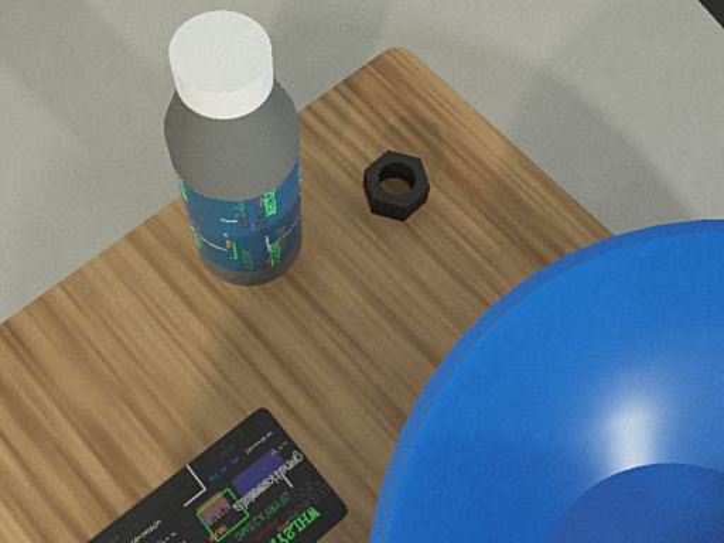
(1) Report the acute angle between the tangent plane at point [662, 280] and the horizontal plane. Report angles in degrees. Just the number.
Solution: 64
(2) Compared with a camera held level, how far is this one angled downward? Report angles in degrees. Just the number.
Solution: 66
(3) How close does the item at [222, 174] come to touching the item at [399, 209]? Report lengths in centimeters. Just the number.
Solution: 3
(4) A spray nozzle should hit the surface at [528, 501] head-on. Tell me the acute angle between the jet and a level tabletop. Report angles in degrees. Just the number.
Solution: 55
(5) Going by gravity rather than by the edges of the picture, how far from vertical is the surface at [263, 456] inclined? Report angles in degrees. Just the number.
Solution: 90
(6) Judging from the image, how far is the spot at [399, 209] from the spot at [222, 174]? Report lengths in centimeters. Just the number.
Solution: 11
